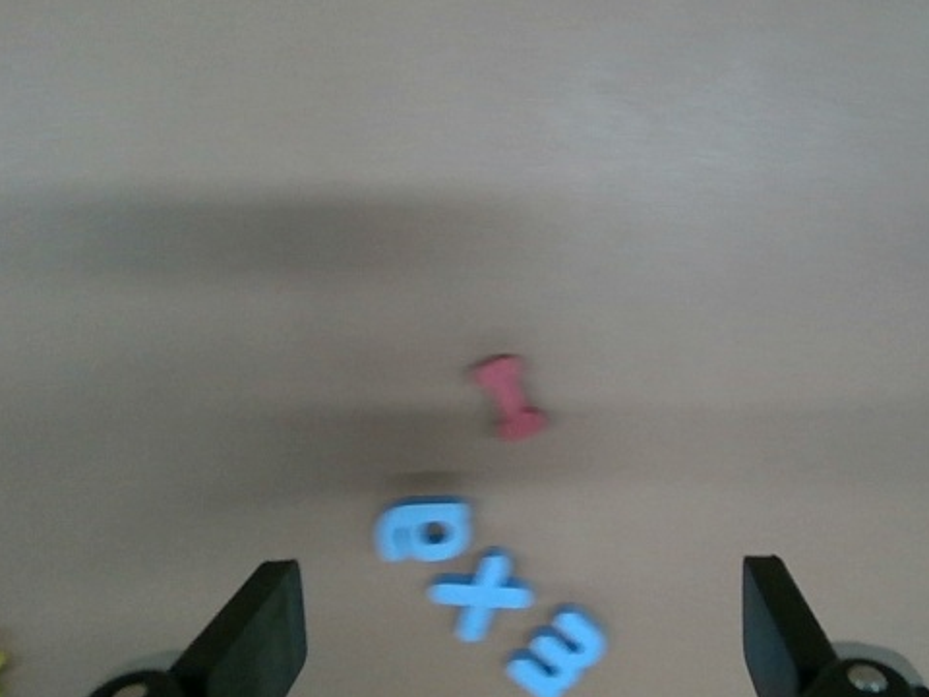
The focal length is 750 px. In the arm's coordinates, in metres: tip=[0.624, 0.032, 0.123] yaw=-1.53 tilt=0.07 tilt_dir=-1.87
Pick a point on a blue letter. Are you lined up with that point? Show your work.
Blue letter: pixel (420, 527)
Going straight down, the gripper lands at: (520, 410)
Offset right in the picture ~ -0.040 m
Offset up in the picture ~ -0.047 m
Picture right, in the arm's axes = (cos(yaw), sin(yaw)) = (cos(-1.53), sin(-1.53)) = (0.041, -0.999)
Picture up, in the arm's axes = (-sin(yaw), cos(yaw)) = (0.999, 0.041)
Move = offset right * picture right + offset up * picture up = -0.040 * (0.041, -0.999) + (-0.047) * (0.999, 0.041) = (-0.049, 0.038) m
Target = tip + move = (0.624, 0.032) + (-0.049, 0.038) = (0.575, 0.070) m
Distance to move = sqrt((-0.049)**2 + 0.038**2) = 0.062 m
Lined up (within 0.02 m)? 0.062 >= 0.02, so no
